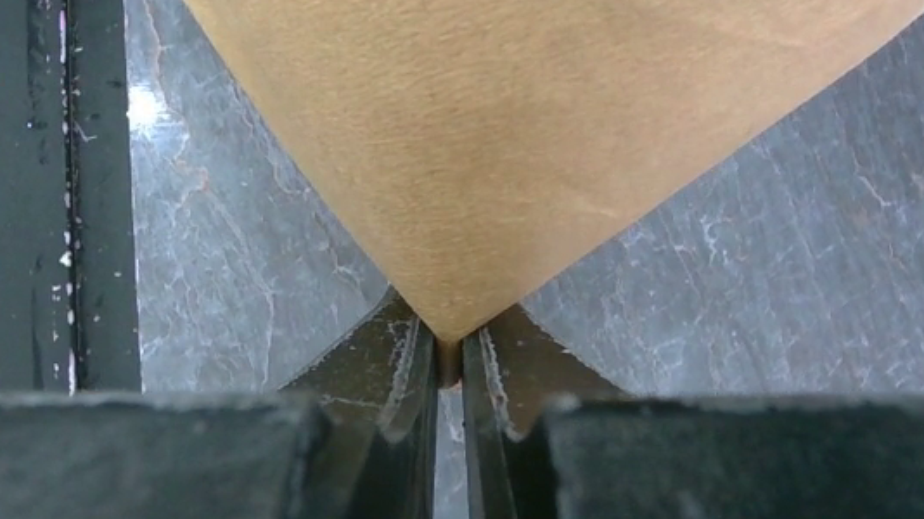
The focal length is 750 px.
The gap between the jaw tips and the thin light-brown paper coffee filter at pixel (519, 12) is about 8.1 cm.
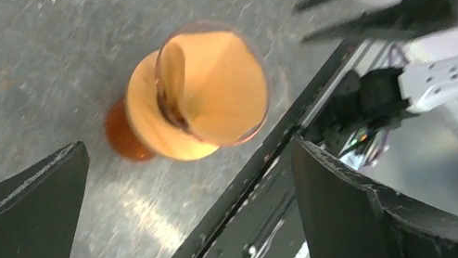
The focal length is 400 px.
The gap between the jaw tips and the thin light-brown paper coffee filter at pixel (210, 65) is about 25.2 cm.
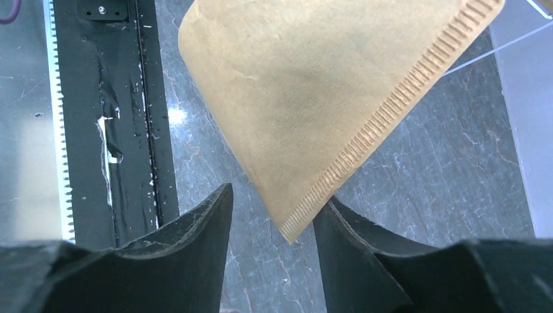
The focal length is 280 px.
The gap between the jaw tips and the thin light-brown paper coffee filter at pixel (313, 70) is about 6.8 cm.
